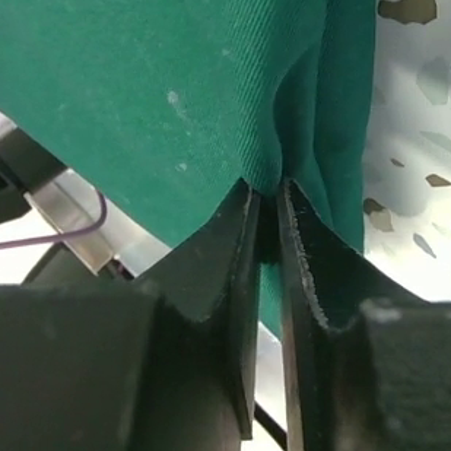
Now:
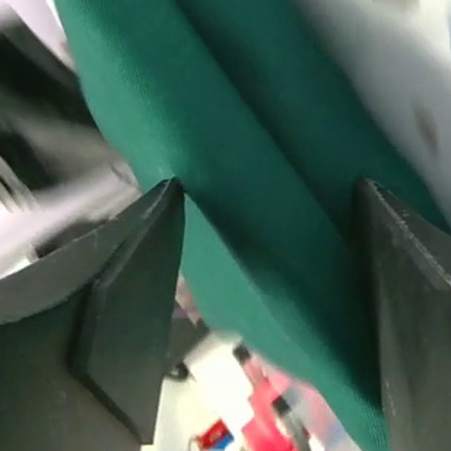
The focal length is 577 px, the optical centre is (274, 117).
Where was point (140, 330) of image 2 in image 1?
on the gripper
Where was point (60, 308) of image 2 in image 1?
on the gripper
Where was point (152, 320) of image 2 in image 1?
on the gripper
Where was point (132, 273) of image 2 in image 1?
on the gripper
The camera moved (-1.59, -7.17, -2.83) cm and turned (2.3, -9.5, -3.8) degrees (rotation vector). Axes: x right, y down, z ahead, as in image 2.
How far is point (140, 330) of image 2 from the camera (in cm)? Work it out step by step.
Match in image 1: it moves with the camera, so can't triangulate
Depth ≈ 10.4 cm
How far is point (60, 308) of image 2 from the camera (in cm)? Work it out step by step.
Match in image 1: it moves with the camera, so can't triangulate
Depth ≈ 6.7 cm
